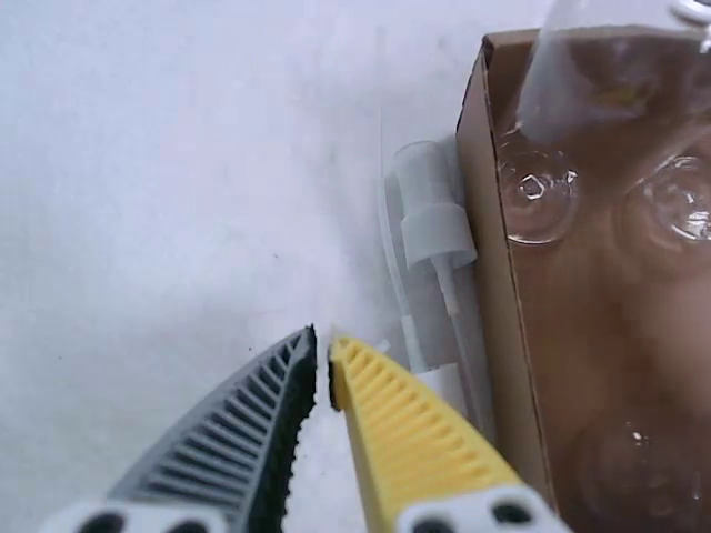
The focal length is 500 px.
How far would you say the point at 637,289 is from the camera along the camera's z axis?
0.561 feet

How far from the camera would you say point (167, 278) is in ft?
0.579

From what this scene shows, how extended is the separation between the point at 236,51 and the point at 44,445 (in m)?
0.158

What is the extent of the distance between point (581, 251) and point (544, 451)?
0.085m

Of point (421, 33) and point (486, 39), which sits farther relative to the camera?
point (421, 33)

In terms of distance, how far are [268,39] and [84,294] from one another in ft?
0.393

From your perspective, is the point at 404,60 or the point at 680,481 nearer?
the point at 680,481

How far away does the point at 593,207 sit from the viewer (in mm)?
179

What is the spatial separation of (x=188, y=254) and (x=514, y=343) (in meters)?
0.115

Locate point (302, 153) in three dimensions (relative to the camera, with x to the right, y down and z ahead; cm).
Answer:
(-2.0, -4.3, 18.8)

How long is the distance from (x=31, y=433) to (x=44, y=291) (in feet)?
0.156

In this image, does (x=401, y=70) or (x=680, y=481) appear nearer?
(x=680, y=481)

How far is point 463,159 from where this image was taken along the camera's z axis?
0.574 feet

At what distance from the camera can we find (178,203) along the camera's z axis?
0.184m

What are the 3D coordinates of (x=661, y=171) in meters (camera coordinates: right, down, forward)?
(0.111, -0.035, 0.183)

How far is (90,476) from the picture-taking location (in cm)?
15.9

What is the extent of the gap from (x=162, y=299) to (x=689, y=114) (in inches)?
7.75

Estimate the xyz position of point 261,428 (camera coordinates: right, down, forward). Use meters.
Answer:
(-0.018, 0.030, 0.094)

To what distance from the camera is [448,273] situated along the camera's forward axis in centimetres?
16.3

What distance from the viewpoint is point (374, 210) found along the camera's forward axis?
0.182 meters

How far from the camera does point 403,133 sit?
190 millimetres
